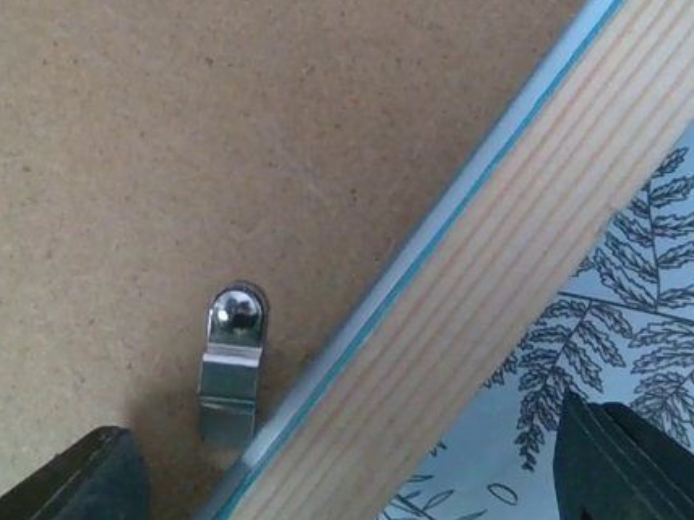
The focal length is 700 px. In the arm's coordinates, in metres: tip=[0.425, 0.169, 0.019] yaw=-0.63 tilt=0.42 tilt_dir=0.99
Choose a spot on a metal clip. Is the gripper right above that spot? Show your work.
Metal clip: at (235, 323)
Spot straight below the gripper: (351, 462)
Gap right in the picture ≈ -0.016 m
Gap up in the picture ≈ 0.019 m
Picture right, in the arm's axes = (cos(yaw), sin(yaw)) = (cos(-0.63), sin(-0.63)) = (0.808, -0.589)
Picture up, in the arm's axes = (-sin(yaw), cos(yaw)) = (0.589, 0.808)
Move = gap right × picture right + gap up × picture up = -0.016 × (0.808, -0.589) + 0.019 × (0.589, 0.808) = (-0.002, 0.025) m
New position = tip + move = (0.425, 0.169) + (-0.002, 0.025) = (0.423, 0.194) m
Length of the move = √((-0.002)² + 0.025²) = 0.025 m
Lined up (within 0.02 m)? 0.025 ≥ 0.02, so no
